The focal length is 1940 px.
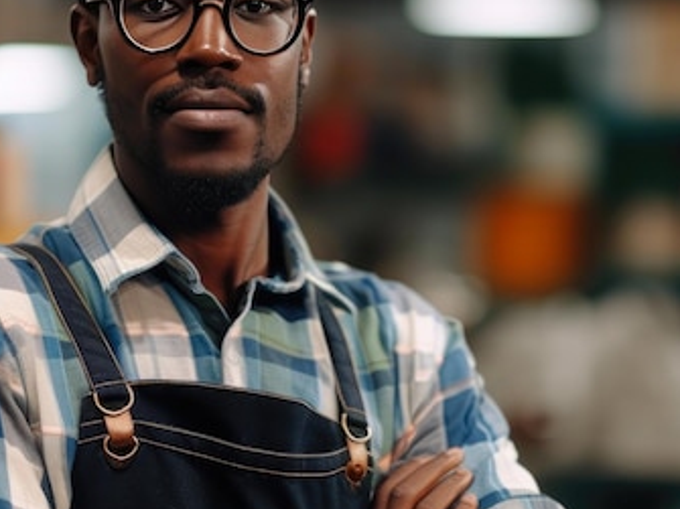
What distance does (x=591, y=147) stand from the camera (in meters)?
9.93

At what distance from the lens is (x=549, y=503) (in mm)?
2024

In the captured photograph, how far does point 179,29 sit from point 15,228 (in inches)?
103

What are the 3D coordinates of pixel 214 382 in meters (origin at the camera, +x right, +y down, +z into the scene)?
(-0.12, 0.13, 1.92)

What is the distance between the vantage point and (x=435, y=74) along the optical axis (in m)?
12.3

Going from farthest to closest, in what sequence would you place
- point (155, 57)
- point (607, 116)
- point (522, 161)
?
point (522, 161)
point (607, 116)
point (155, 57)

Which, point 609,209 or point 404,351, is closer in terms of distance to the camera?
point 404,351

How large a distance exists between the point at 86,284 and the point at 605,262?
7504mm

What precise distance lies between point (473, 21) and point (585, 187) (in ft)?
3.94

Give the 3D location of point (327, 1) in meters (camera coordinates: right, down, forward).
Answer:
(-0.08, -1.71, 13.10)

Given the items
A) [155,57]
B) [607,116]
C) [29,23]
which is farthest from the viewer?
[607,116]

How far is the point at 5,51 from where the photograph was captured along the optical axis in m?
8.46

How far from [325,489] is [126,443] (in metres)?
0.22

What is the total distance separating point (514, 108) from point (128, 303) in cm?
949

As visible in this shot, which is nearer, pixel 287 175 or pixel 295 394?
pixel 295 394

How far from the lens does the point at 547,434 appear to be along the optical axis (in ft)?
24.5

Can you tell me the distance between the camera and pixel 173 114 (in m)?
1.89

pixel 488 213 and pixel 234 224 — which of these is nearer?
pixel 234 224

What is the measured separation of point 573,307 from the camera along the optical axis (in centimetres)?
853

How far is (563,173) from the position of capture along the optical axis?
1061cm

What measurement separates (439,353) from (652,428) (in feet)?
18.0

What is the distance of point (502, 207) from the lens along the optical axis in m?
11.0

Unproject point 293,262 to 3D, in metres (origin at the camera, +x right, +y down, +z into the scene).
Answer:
(-0.05, 0.01, 2.06)
